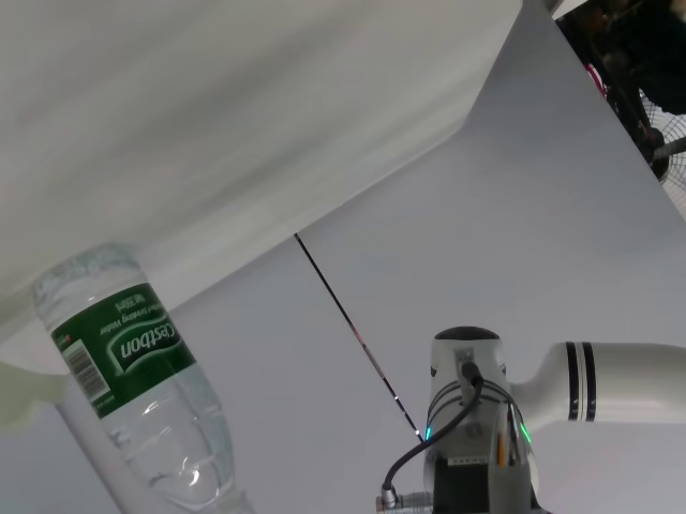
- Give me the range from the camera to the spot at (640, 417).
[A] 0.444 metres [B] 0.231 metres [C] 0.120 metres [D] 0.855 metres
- A
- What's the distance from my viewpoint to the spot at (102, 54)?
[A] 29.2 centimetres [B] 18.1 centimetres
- B
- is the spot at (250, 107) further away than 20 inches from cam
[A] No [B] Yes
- A
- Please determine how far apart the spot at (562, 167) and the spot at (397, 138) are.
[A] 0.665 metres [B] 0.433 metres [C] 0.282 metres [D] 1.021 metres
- C
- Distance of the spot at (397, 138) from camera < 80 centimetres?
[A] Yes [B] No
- A
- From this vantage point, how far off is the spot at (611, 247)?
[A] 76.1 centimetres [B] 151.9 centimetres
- A
